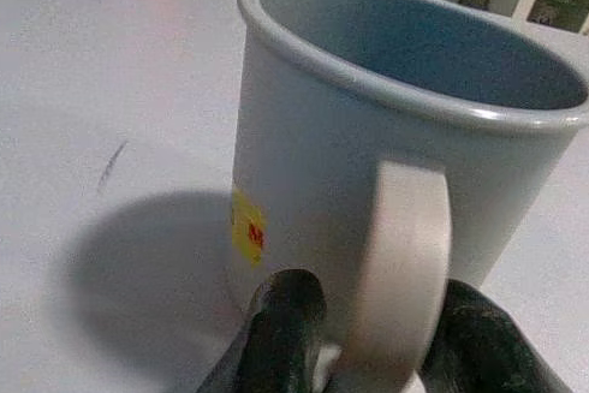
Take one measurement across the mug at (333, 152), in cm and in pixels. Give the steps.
Actual size ≈ 7.4 cm
Endpoints: (240, 86), (491, 264)
Size in pixels = sqrt((491 - 240)^2 + (264 - 86)^2) = 308 px
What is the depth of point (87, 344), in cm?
12.3
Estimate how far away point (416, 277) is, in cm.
7.9
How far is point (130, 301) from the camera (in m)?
0.136
